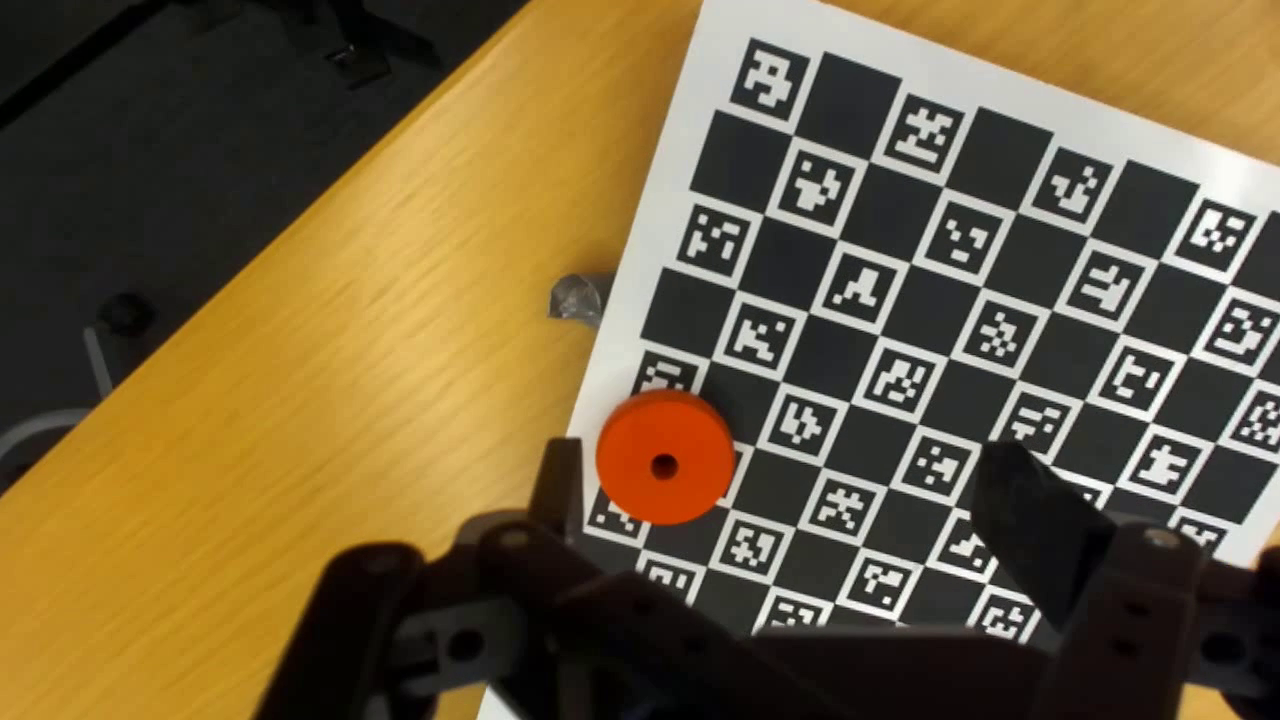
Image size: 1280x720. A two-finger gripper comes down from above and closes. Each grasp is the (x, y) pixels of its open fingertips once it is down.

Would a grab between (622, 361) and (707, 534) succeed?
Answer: Yes

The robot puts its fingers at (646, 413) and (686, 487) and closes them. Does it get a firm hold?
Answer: No

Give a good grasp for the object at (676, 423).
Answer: [[558, 455], [773, 447]]

